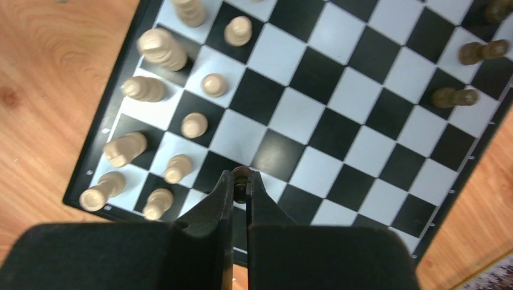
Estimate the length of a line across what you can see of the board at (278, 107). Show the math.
Physical size ≈ 29.3 cm
Opposite edges: (107, 84), (491, 136)
Apparent size = √((491 - 107)² + (136 - 84)²) = 388 px
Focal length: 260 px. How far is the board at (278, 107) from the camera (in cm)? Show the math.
Depth = focal length · physical size / apparent size = 260 · 29.3 / 388 = 19.6 cm
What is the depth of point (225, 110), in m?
0.180
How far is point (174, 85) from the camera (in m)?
0.173
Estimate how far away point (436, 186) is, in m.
0.210
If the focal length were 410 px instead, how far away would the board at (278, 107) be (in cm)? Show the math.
Depth = focal length · physical size / apparent size = 410 · 29.3 / 388 = 31.0 cm
